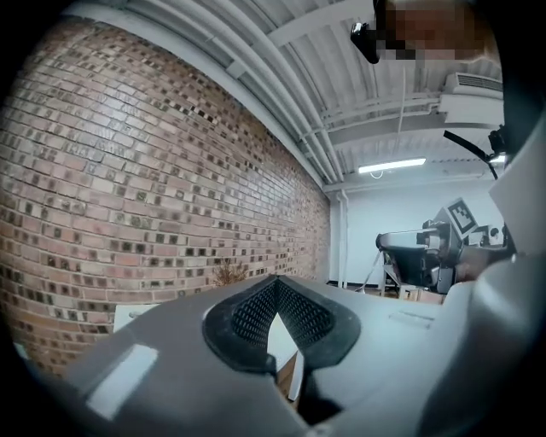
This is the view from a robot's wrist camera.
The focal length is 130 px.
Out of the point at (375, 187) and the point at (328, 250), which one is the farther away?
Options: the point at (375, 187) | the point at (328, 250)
the point at (328, 250)
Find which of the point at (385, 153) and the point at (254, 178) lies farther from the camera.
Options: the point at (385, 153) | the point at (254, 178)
the point at (385, 153)
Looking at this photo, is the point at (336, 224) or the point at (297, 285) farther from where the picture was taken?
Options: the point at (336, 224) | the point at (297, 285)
the point at (336, 224)
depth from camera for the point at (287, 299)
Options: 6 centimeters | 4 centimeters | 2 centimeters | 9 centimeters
9 centimeters
